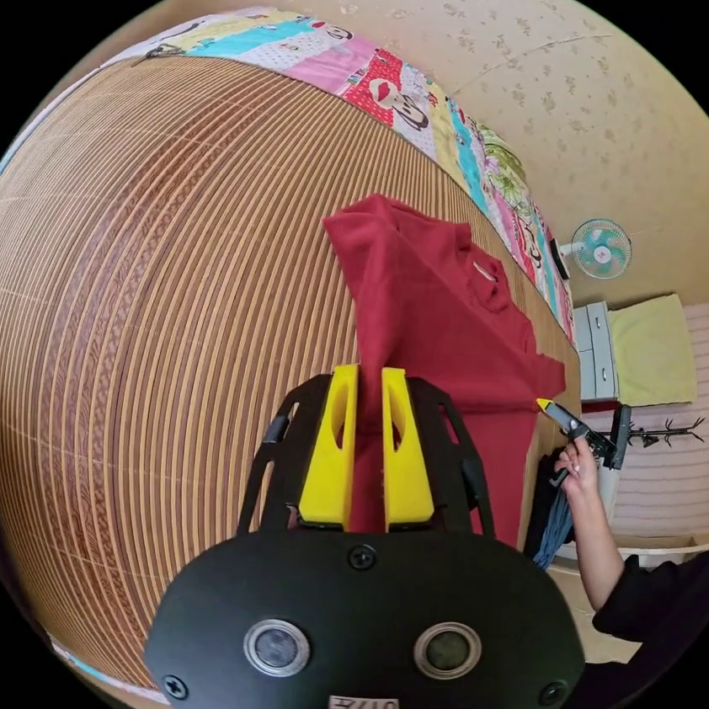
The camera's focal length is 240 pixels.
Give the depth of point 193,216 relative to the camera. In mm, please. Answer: 154
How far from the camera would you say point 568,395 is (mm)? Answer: 745
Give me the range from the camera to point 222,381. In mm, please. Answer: 157
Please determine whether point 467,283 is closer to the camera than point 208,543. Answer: No
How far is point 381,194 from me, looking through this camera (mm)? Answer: 247
